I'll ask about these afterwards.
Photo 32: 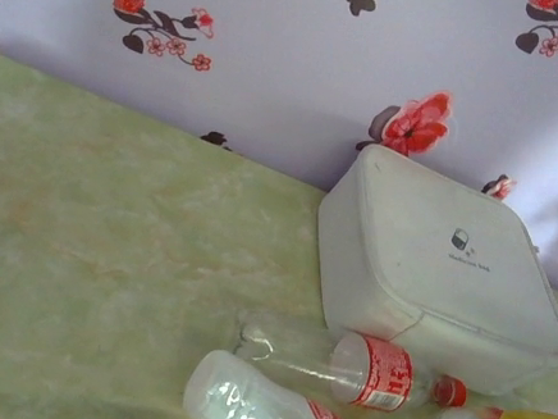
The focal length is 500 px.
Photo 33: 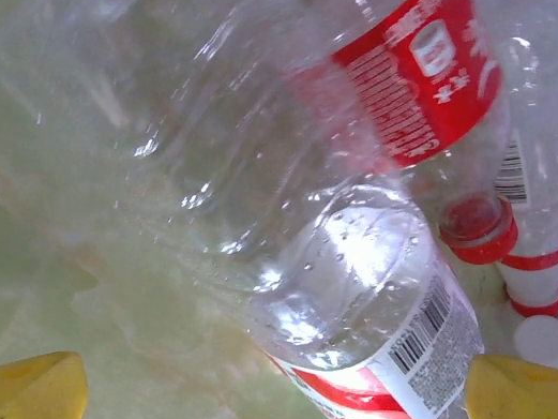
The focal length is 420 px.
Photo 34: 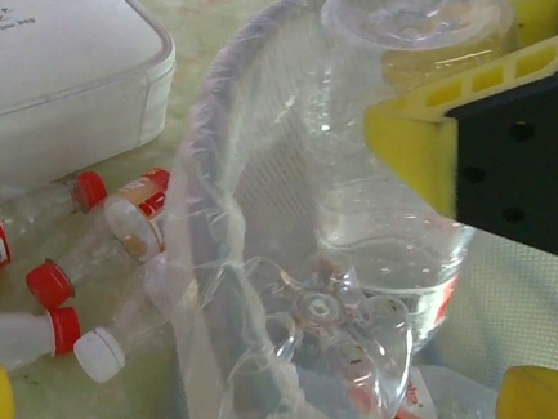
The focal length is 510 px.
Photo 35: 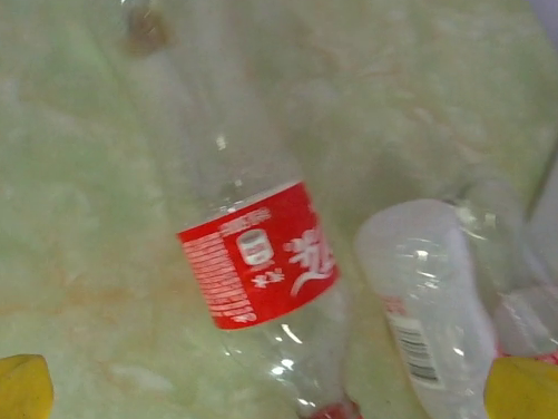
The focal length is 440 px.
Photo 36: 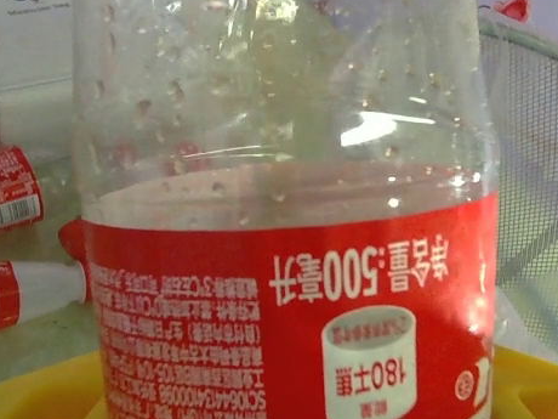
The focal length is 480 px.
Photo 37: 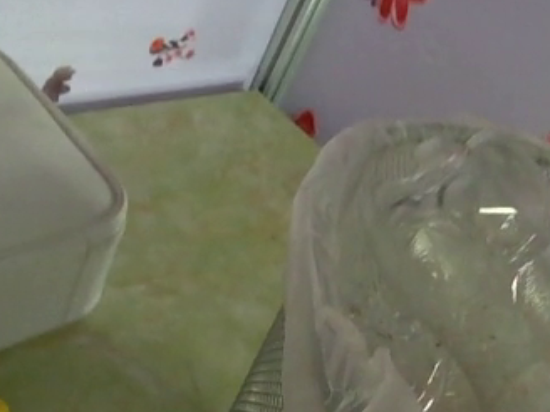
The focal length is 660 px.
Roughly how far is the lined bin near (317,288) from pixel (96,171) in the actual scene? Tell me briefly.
Roughly 34.0cm.
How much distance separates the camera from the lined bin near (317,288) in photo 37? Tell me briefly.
Somewhere near 15.4cm.
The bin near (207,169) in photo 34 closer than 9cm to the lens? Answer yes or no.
No
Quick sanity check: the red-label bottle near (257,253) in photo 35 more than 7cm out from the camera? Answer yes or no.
Yes
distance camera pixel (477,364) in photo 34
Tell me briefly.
It's about 45.1cm away.
